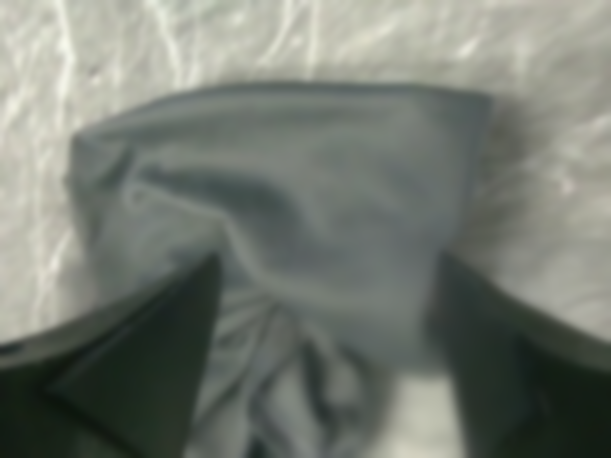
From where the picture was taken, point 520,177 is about 0.226 metres away.
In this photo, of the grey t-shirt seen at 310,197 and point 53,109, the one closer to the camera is the grey t-shirt seen at 310,197.
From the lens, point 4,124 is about 0.490 metres away.
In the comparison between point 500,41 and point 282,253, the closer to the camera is point 500,41.
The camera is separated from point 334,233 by 0.258 metres.
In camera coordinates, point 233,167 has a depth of 0.300 metres.
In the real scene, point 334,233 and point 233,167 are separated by 0.085 metres, point to point.
